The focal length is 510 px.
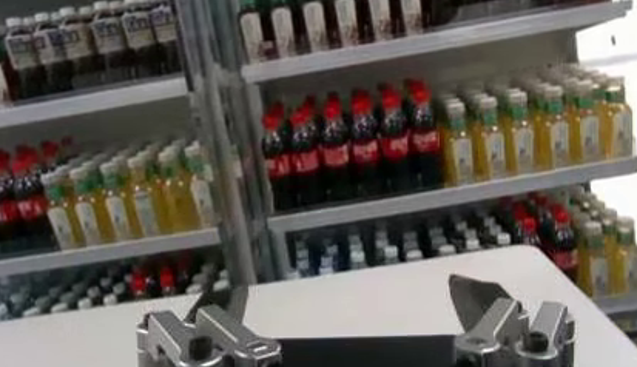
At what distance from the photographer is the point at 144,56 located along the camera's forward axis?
122.5 centimetres

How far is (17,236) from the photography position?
1307 mm

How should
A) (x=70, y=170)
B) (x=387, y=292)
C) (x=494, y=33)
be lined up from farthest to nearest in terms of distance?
1. (x=70, y=170)
2. (x=494, y=33)
3. (x=387, y=292)

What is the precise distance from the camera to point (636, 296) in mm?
1171

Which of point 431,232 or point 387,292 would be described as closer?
point 387,292

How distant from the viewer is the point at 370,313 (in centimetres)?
56.9

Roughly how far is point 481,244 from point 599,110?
1.361ft

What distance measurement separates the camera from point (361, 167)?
1205mm

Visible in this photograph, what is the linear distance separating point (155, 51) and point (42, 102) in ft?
0.932

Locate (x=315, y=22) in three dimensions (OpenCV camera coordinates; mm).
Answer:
(-6, -369, 1170)

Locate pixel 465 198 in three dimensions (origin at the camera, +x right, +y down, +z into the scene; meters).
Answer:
(0.344, 0.034, 1.185)

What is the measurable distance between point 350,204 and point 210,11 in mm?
526

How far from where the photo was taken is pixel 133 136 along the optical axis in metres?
1.547

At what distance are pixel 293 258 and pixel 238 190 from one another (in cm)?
37.4

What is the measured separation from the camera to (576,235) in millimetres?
1218

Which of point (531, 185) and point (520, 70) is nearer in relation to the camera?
point (531, 185)

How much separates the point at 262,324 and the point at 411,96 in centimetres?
77.0

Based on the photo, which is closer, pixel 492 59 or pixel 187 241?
pixel 187 241

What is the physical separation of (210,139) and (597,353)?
0.851m

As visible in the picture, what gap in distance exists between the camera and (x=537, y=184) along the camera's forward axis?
3.807ft

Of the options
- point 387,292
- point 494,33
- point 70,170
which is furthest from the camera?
point 70,170

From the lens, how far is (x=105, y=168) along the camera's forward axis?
124.9 cm

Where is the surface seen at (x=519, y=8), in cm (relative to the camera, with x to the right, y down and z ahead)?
(46.1, -40.2, 115.0)
